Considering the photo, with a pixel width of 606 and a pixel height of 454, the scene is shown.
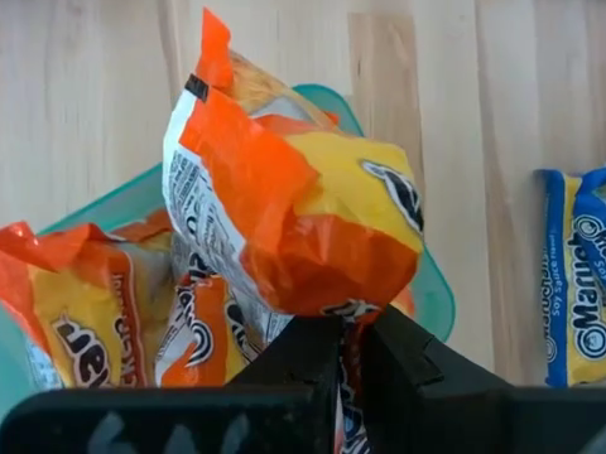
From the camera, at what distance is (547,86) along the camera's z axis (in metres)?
0.28

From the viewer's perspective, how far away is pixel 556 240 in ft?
0.85

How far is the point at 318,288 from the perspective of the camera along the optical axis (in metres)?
0.08

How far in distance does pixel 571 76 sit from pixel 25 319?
33.8 centimetres

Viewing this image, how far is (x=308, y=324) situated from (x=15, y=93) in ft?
0.65

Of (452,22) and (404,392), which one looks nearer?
(404,392)

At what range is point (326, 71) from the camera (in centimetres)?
23.5

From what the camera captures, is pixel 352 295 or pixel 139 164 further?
pixel 139 164

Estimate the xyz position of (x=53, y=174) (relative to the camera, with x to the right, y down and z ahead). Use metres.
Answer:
(-0.121, -0.026, 0.199)

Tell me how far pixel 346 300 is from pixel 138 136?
0.17 m

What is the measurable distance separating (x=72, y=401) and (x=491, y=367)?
0.28m

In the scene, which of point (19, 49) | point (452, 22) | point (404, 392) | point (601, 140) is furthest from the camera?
point (601, 140)

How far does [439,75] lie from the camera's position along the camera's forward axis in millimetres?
254

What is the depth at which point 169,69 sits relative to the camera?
0.21m

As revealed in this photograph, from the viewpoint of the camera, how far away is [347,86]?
0.781 feet

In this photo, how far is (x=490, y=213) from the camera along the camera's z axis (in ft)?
0.87

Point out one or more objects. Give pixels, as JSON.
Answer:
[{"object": "orange packet", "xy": [292, 201]}]

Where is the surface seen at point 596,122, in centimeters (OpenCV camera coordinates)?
(20.8, -7.4, 28.6)
